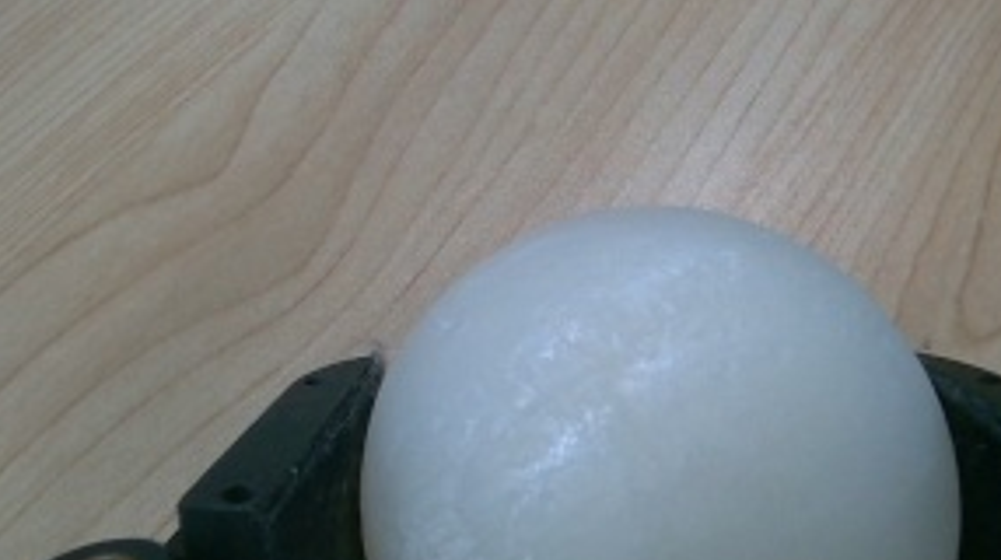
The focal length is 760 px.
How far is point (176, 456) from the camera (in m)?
0.116
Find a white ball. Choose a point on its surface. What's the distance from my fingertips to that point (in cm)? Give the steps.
Where the fingertips would meet: at (628, 411), depth ≈ 11.4 cm
White ball: at (663, 498), depth ≈ 6.6 cm
Forward = object depth − fingertip depth = 6.6 − 11.4 = -4.8 cm
Right of the fingertips ≈ -0.1 cm
Down from the fingertips ≈ 0.4 cm
Distance = √(forward² + right² + down²) = √((-4.8)² + (-0.1)² + 0.4²) = 4.8 cm
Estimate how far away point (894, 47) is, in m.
0.134
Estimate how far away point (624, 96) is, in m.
0.133
